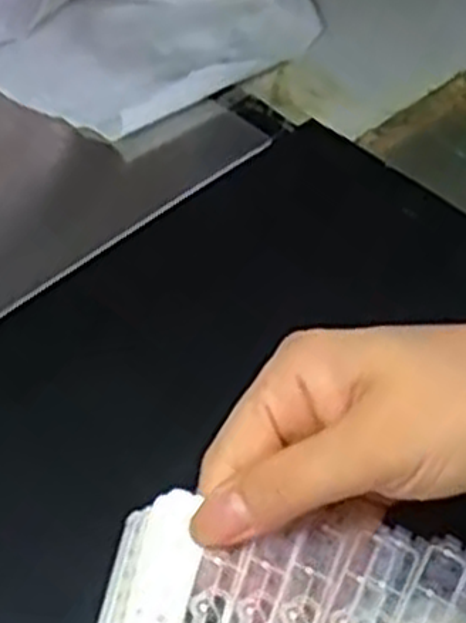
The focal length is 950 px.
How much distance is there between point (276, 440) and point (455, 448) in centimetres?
5.1

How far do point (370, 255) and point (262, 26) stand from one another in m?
0.139

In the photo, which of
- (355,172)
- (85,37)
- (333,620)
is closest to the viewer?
(333,620)

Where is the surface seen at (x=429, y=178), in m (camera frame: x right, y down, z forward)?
(0.086, -0.058, 0.428)

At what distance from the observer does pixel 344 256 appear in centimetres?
43.8

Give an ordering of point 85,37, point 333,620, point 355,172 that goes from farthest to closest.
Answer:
point 85,37
point 355,172
point 333,620

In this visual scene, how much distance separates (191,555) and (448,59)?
12.42 inches

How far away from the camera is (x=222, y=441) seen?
291 millimetres

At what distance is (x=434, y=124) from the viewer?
45.3 cm

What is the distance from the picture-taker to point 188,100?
0.457 metres

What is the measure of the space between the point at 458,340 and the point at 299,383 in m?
0.047

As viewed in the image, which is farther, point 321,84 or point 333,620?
point 321,84

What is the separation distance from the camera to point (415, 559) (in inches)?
11.28

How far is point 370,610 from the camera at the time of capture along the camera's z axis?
27.5 centimetres

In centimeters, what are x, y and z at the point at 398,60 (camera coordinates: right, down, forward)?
(8.3, -12.7, 49.2)

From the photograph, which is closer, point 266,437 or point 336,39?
point 266,437

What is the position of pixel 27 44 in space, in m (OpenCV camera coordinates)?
(-0.107, -0.139, 0.493)

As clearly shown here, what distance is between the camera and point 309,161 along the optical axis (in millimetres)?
434

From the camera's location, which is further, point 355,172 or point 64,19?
point 64,19

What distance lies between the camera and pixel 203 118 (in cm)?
45.1

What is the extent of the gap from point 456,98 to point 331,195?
0.089 meters

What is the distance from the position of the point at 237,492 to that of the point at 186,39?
286mm

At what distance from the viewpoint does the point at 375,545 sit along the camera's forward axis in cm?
28.8
